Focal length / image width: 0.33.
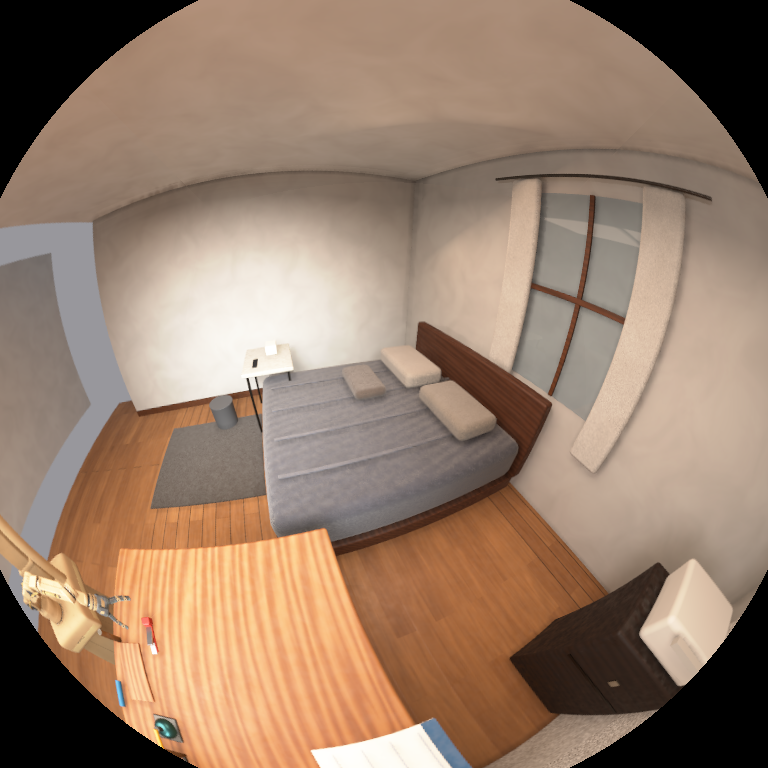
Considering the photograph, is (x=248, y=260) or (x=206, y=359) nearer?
(x=248, y=260)

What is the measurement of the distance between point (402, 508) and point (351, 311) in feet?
7.924

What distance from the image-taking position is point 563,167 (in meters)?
0.947

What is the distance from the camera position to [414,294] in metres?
3.122

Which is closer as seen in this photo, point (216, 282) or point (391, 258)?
point (216, 282)

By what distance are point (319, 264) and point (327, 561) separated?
9.184 feet

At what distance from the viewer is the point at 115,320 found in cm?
179.8

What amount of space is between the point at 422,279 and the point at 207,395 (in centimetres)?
310.0

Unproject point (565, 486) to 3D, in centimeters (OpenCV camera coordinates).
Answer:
(135.2, 76.4, 147.5)

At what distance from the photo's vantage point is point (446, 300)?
100.18 inches

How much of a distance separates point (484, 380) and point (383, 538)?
56.61 inches

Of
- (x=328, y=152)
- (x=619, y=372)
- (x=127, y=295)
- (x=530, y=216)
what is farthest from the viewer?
(x=127, y=295)

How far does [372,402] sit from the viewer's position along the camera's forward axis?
2083 mm

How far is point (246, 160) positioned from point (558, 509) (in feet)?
12.919

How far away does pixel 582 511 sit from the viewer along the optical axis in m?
1.312

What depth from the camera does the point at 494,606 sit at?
3.635ft

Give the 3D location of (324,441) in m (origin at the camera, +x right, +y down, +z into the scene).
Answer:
(-0.398, 0.385, 1.660)

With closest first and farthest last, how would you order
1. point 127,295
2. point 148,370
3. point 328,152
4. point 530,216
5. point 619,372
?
point 619,372, point 530,216, point 328,152, point 127,295, point 148,370

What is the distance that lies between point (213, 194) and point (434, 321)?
2.897m

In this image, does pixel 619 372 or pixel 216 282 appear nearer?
pixel 619 372

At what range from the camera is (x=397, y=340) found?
3.563 metres

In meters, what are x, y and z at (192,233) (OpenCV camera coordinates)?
(-2.039, -1.603, 1.864)

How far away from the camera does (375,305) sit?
317.7cm
